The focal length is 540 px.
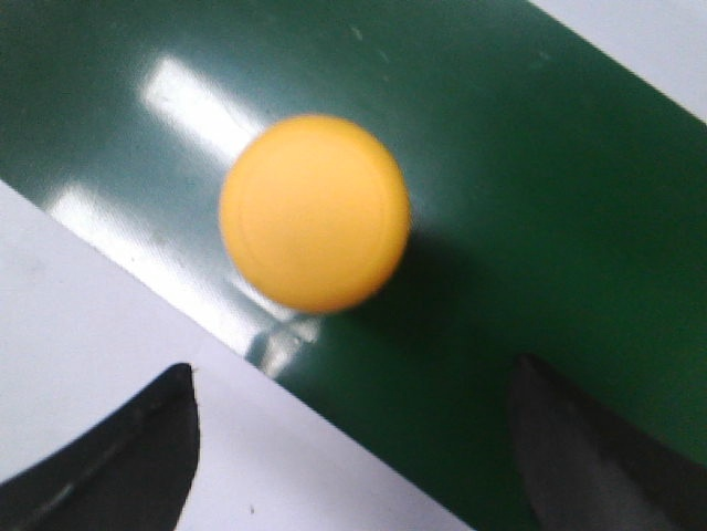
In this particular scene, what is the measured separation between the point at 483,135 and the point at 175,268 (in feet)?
0.37

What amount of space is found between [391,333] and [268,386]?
9.4 cm

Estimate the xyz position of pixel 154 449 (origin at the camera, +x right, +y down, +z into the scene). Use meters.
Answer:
(-0.033, 0.033, 0.091)

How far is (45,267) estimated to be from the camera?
0.26 m

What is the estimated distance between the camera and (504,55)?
182 mm

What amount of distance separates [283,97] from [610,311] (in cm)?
13.0

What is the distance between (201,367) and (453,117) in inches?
6.33

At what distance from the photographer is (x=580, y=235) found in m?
0.18

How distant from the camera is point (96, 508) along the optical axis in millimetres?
72

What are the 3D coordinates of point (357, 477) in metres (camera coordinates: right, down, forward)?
(0.004, 0.103, 0.253)

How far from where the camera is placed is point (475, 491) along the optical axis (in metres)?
0.18

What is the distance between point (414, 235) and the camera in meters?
0.18

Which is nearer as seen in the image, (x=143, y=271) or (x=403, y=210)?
(x=403, y=210)

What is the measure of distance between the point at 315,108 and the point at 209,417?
153 mm

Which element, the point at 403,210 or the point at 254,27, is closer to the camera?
the point at 403,210

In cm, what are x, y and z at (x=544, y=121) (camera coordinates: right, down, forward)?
(6.5, -4.4, 18.2)

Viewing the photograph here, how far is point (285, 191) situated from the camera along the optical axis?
0.318ft

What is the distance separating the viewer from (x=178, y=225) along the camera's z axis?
18.6cm

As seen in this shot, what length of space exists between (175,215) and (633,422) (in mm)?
168

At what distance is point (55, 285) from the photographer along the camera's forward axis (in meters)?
0.26

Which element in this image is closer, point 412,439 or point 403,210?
point 403,210
